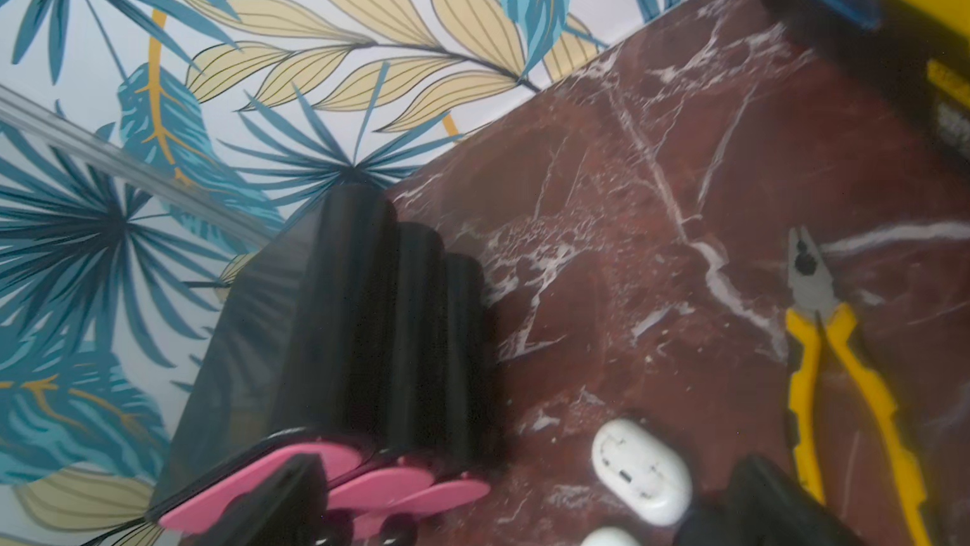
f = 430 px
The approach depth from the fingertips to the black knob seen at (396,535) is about 0.135 m.
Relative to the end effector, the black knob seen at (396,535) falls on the left.
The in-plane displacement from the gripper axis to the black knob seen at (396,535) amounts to 0.099 m left and 0.258 m down.
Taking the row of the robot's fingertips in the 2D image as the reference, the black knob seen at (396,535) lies below it.
